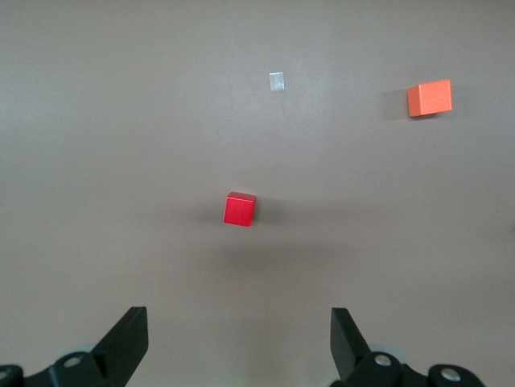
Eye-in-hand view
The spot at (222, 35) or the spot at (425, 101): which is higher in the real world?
The spot at (425, 101).
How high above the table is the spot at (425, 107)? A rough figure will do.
4 cm.
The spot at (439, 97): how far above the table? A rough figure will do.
4 cm.
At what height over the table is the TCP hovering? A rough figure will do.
43 cm.
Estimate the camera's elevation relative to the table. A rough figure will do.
58 cm.
